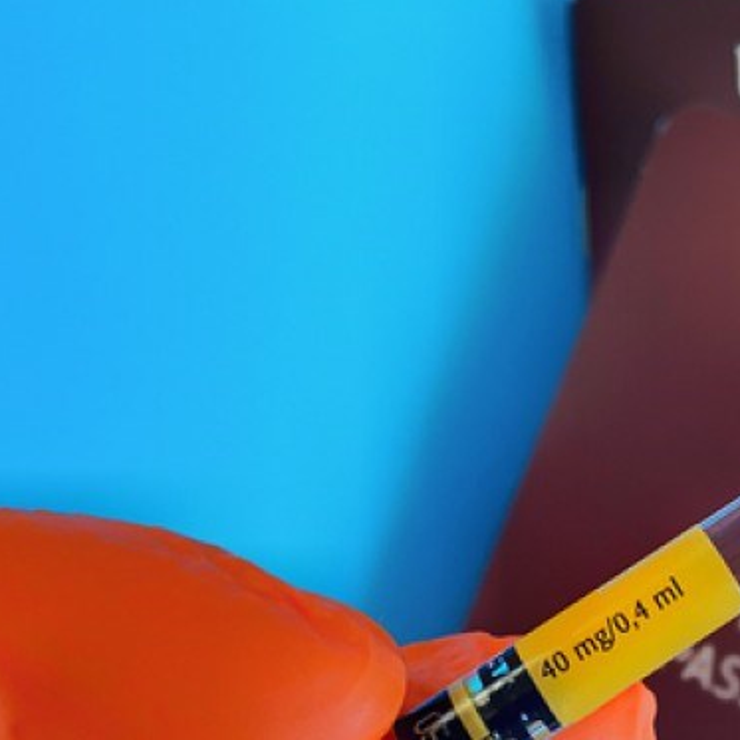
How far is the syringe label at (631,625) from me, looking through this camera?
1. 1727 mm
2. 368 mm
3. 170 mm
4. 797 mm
3
